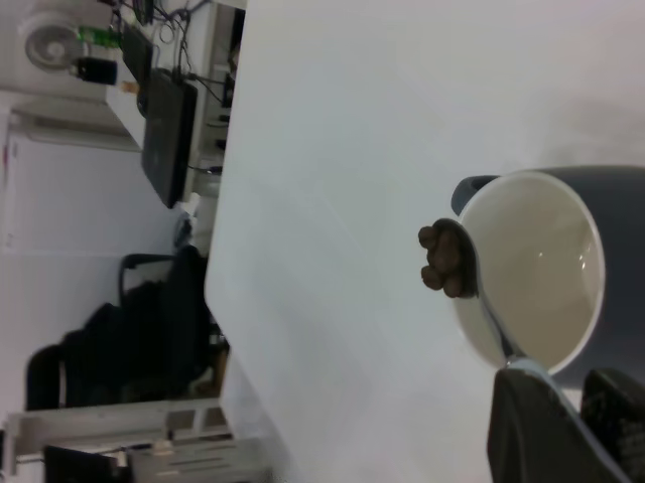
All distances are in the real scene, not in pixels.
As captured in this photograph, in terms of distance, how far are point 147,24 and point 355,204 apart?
1.460 meters

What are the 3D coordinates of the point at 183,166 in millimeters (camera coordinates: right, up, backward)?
(-285, 173, -1314)

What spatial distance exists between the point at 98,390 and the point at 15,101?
1.293m

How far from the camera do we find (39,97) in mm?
2692

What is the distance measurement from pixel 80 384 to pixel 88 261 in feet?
2.024

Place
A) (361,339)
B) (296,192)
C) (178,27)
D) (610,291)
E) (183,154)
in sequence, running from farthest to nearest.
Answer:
(178,27) → (183,154) → (296,192) → (361,339) → (610,291)

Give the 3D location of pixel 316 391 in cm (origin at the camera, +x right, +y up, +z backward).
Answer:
(0.0, -13.5, -56.9)

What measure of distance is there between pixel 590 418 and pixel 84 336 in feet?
8.920

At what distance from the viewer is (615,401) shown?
11.3 cm

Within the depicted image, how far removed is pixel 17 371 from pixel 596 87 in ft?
10.338

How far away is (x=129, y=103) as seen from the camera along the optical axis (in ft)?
6.756

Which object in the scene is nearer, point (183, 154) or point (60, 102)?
point (183, 154)

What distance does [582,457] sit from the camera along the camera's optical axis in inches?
3.58

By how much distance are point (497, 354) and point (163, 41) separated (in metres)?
1.517

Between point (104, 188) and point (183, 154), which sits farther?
point (104, 188)

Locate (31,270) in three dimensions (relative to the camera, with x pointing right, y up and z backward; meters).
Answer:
(-1.275, -0.103, -2.766)

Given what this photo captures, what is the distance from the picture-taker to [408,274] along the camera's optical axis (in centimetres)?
44.4

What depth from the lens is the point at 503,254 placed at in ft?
0.827

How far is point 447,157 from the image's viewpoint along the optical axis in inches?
16.08

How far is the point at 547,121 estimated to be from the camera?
0.333m

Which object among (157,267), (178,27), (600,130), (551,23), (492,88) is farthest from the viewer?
(157,267)

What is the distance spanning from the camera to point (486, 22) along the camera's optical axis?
37.9cm

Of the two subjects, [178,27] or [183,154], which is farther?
[178,27]
